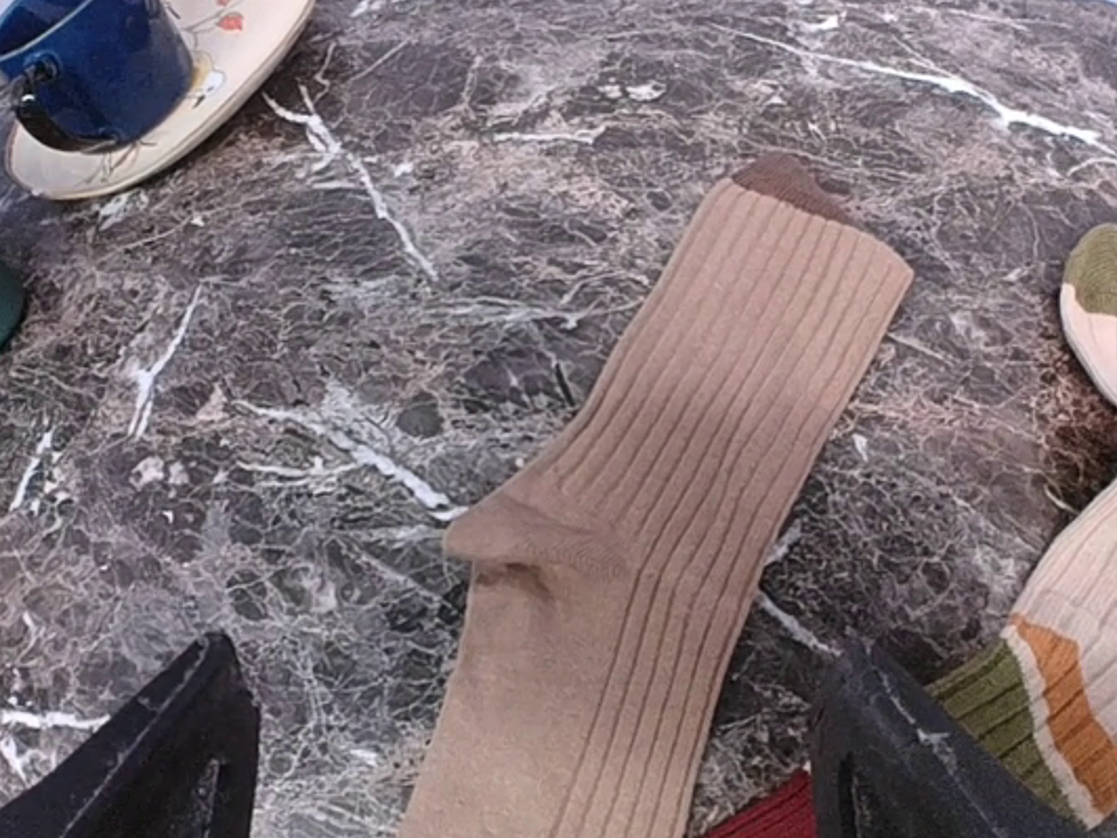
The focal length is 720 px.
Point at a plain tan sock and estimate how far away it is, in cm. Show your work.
Location: (616, 557)
Edge pixels: (476, 507), (746, 611)
Size in pixels = √((746 − 476)² + (611 − 507)²) = 289 px
Physical size ≈ 8.5 cm
Depth = focal length × physical size ÷ size in pixels = 720 × 8.5 ÷ 289 = 21.2 cm
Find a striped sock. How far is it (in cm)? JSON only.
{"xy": [1101, 662], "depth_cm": 16.1}
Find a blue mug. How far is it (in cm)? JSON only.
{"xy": [89, 49], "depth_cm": 25.7}
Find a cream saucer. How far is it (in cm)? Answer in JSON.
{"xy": [242, 11], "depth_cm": 34.9}
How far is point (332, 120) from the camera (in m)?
0.31
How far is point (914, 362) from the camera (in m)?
0.22
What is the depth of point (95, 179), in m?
0.31
